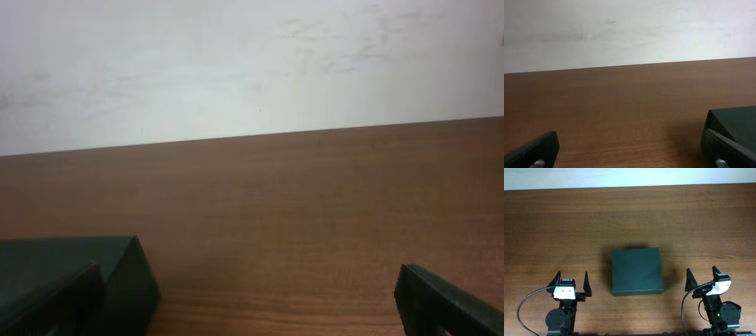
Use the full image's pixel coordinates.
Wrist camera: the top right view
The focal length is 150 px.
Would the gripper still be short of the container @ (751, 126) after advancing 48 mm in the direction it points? Yes.
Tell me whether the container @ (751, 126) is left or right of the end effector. To line up with the container @ (751, 126), the gripper must shift right.
